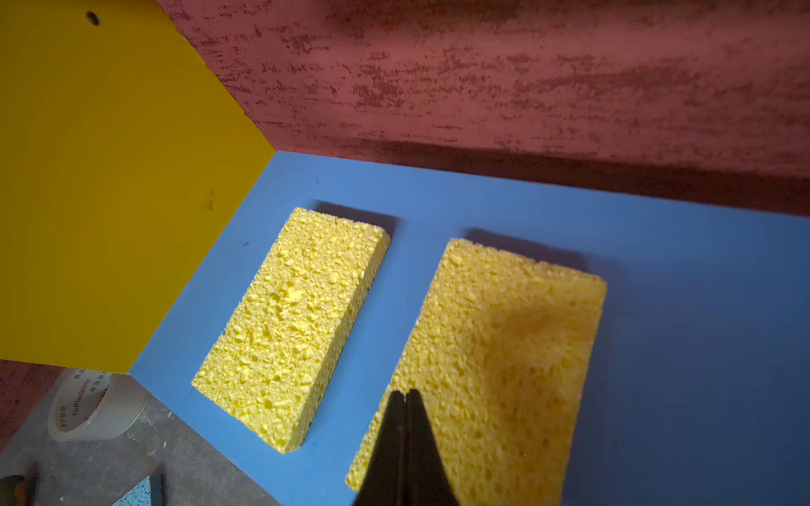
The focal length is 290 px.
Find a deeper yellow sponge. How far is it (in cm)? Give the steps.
Position in the image: (504, 350)
Endpoints: (399, 362), (579, 401)
Span in the image = √((579 - 399)² + (401 - 362)²) = 184 px
Actual span ≈ 7.5 cm
Distance from the camera = focal length × actual span / span in the image = 290 × 7.5 / 184 = 11.8 cm
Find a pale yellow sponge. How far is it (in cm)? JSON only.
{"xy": [293, 324], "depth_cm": 16.4}
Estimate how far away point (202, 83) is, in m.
0.206
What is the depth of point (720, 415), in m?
0.109
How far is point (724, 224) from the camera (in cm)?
13.8
